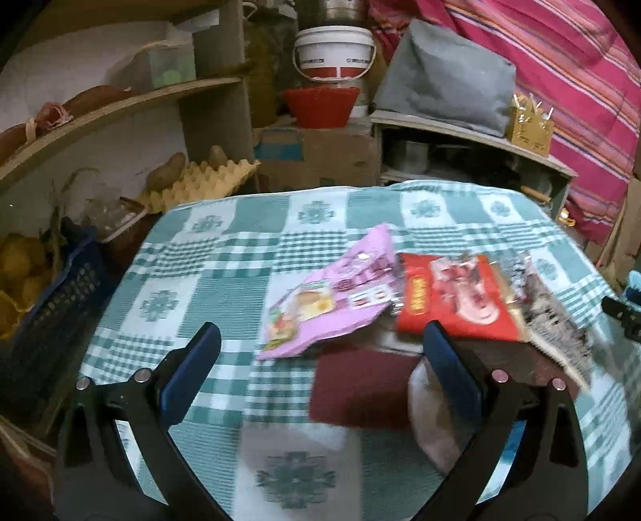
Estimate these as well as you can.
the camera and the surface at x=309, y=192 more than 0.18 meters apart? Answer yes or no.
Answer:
yes
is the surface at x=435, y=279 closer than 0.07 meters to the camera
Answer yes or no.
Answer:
no
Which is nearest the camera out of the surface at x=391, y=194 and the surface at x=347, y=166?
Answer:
surface at x=391, y=194
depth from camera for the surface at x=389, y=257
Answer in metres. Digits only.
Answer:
0.154
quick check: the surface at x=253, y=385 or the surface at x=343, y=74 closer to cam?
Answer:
surface at x=253, y=385
